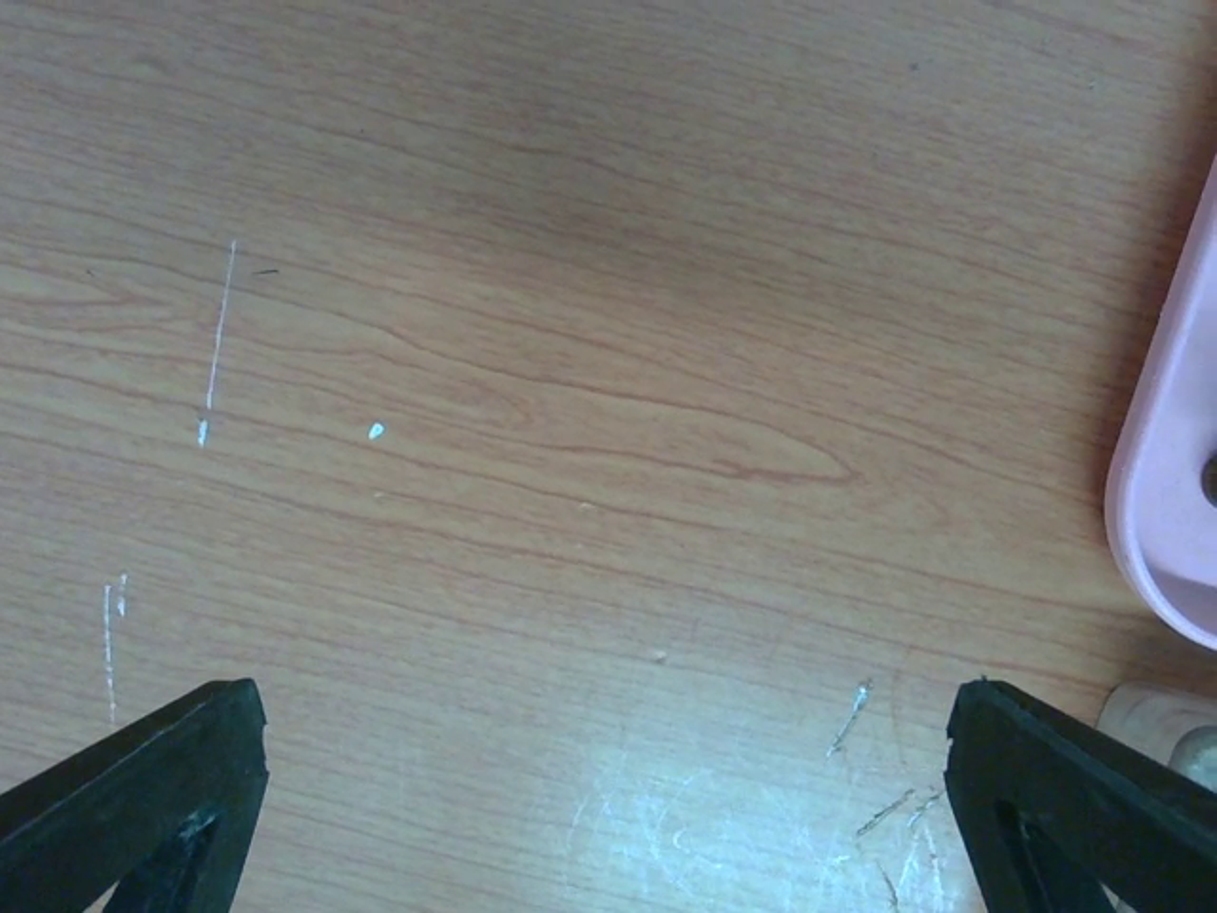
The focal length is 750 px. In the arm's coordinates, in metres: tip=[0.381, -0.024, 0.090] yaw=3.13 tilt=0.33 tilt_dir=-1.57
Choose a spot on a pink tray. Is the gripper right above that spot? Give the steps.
Pink tray: pixel (1160, 512)
Spot straight below the gripper: (608, 576)
Error right in the picture ≈ 0.124 m
Error up in the picture ≈ 0.014 m
Picture right, in the arm's axes = (cos(yaw), sin(yaw)) = (cos(3.13), sin(3.13)) = (-1.000, 0.012)
Picture up, in the arm's axes = (-sin(yaw), cos(yaw)) = (-0.012, -1.000)
Move = error right × picture right + error up × picture up = 0.124 × (-1.000, 0.012) + 0.014 × (-0.012, -1.000) = (-0.124, -0.013) m
Goal = tip + move = (0.381, -0.024) + (-0.124, -0.013) = (0.257, -0.037) m
Distance to move = √((-0.124)² + (-0.013)²) = 0.125 m
Lined up (within 0.02 m)? 0.125 ≥ 0.02, so no
